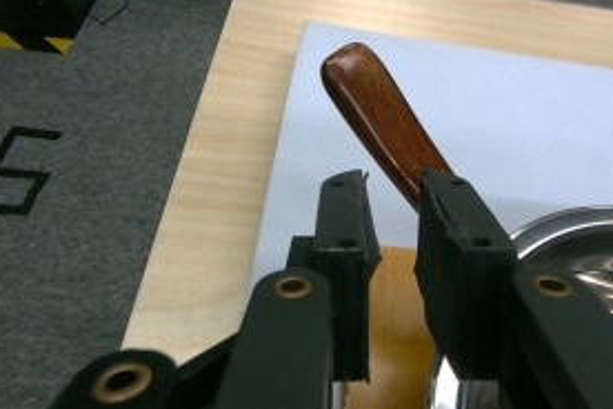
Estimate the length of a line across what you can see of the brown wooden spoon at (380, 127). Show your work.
True size ≈ 1.2 cm
Endpoints: (361, 140), (409, 108)
Apparent size = sqrt((409 - 361)^2 + (140 - 108)^2) = 58 px
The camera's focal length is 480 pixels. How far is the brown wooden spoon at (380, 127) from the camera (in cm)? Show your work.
Depth = focal length * true size / apparent size = 480 * 1.2 / 58 = 9.9 cm
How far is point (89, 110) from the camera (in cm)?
102.3
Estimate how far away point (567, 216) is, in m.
0.137
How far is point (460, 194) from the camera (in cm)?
8.9
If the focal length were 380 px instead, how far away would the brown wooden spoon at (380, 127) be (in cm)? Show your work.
Depth = focal length * true size / apparent size = 380 * 1.2 / 58 = 7.9 cm
